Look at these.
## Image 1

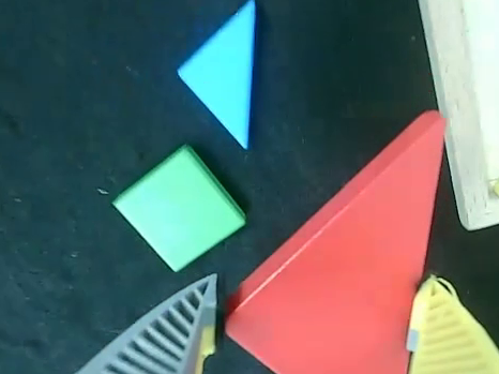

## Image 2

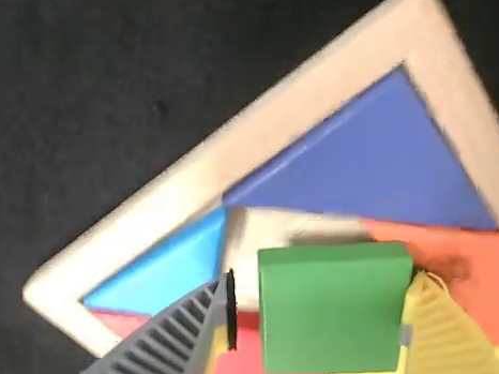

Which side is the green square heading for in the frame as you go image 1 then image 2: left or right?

right

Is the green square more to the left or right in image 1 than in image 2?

left

